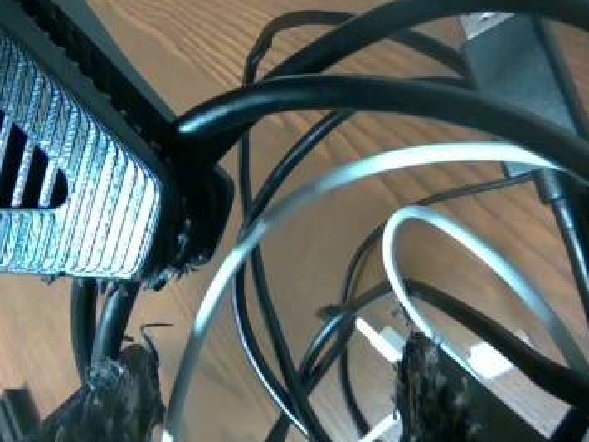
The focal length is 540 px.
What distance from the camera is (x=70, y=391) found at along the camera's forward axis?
52.3 cm

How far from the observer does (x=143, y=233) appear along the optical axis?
0.073 metres

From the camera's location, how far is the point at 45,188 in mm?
76

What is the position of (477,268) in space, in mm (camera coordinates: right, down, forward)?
(111, 29, 340)

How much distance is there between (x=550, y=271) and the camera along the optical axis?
0.317m

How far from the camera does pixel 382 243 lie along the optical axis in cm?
36.2

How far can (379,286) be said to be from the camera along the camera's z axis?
36.1 centimetres

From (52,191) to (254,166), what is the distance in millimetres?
391

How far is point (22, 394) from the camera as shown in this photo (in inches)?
21.96

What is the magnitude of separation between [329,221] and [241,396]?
0.147m

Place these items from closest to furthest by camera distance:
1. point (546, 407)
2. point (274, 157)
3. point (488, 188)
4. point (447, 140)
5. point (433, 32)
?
point (546, 407), point (488, 188), point (447, 140), point (433, 32), point (274, 157)

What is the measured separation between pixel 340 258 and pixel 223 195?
0.313 m

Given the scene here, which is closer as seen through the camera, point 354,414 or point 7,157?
point 7,157

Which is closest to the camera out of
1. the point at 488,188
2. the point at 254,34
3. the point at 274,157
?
the point at 488,188

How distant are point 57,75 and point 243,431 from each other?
0.373m

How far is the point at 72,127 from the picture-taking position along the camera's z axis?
0.072 m

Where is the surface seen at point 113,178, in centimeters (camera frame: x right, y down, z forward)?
(-2.5, -0.6, 7.2)

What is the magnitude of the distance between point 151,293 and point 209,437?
0.469 feet

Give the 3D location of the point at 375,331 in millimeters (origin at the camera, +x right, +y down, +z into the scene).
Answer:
(53, 73, 365)

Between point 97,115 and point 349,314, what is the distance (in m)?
0.310

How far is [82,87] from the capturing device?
0.073m

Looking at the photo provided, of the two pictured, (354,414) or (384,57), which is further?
(384,57)

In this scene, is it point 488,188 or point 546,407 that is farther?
point 488,188
